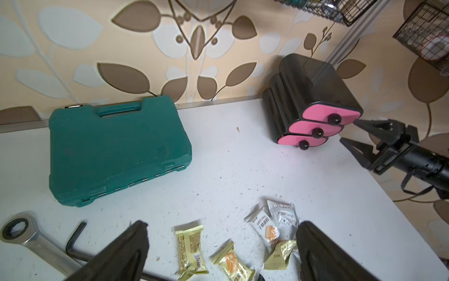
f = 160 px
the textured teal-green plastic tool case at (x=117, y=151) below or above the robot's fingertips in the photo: above
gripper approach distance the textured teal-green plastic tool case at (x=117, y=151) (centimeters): 20.2
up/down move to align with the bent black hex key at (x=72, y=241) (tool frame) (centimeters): 17.1 down
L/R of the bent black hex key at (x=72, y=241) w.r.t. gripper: left
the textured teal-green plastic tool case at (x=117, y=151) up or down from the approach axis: down
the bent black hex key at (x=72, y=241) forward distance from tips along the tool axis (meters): 0.099
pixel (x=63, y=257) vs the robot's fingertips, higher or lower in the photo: lower
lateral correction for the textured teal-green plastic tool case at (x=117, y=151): left
